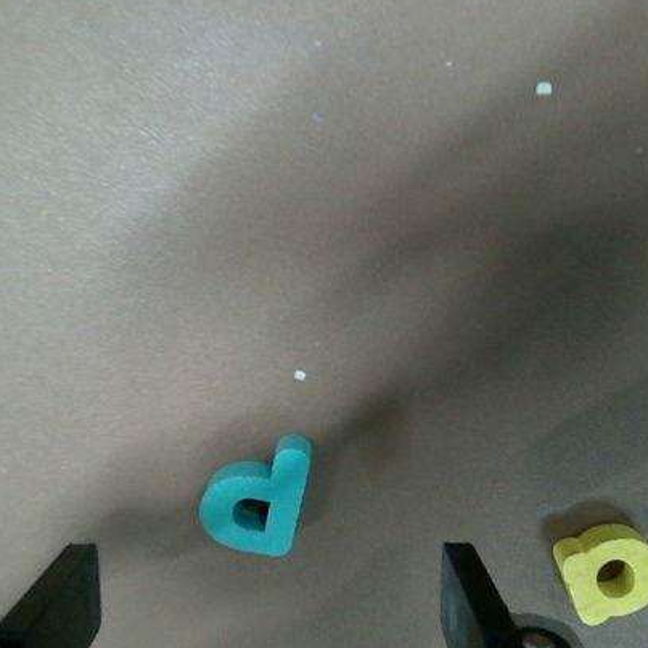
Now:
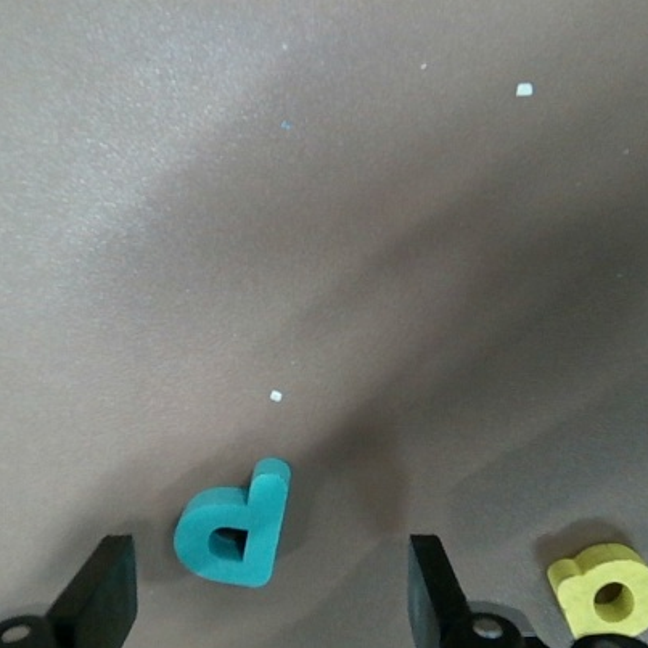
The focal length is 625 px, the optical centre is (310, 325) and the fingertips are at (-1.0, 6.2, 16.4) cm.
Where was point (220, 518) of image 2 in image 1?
[243, 490]
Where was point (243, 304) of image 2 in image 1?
[271, 287]
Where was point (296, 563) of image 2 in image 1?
[315, 534]
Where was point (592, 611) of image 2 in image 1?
[595, 587]
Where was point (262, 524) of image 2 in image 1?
[284, 498]
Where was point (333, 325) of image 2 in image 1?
[356, 309]
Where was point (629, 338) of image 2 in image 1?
[637, 328]
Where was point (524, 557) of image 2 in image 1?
[531, 534]
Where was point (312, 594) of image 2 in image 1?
[329, 564]
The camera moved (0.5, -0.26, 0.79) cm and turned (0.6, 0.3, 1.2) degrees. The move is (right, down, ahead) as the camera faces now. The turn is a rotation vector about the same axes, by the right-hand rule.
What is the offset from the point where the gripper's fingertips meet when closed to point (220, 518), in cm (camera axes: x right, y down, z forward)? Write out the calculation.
Match in image 1: (243, 490)
Lens distortion: small
With the camera's turn undone = (243, 490) rotated by (-0.6, -0.3, -1.2) degrees = (243, 499)
Parallax in x = 243 - 220 = 23 px
Pixels from centre = 243 - 310 = -67 px
Depth = (focal length × move right - pixels from centre × move ahead) / parallax = (625 × 0.5 - (-67) × 0.79) / 23 = (312.5 - (-52.93)) / 23 = 365.43 / 23 = 15.9 cm
Right of the camera = (x - centre x) × depth / focal length = (220 - 310) × 15.9 / 625 = -2.3 cm
Down from the camera = (y - centre y) × depth / focal length = (518 - 325) × 15.9 / 625 = 4.9 cm
Offset = (right, down, depth) - fingertips = (-2.3, 4.9, 15.9) - (-1.0, 6.2, 16.4) = (-1.3, -1.3, -0.5) cm
Between the fingers? maybe
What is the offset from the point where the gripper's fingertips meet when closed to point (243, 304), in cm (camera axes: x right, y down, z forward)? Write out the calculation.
Match in image 1: (271, 287)
Lens distortion: small
With the camera's turn undone = (271, 287) rotated by (-0.6, -0.3, -1.2) degrees = (267, 294)
Parallax in x = 267 - 243 = 24 px
Pixels from centre = 267 - 310 = -43 px
Depth = (focal length × move right - pixels from centre × move ahead) / parallax = (625 × 0.5 - (-43) × 0.79) / 24 = (312.5 - (-33.97)) / 24 = 346.47 / 24 = 14.4 cm
Right of the camera = (x - centre x) × depth / focal length = (243 - 310) × 14.4 / 625 = -1.5 cm
Down from the camera = (y - centre y) × depth / focal length = (304 - 325) × 14.4 / 625 = -0.5 cm
Offset = (right, down, depth) - fingertips = (-1.5, -0.5, 14.4) - (-1.0, 6.2, 16.4) = (-0.5, -6.7, -2.0) cm
Between the fingers? no
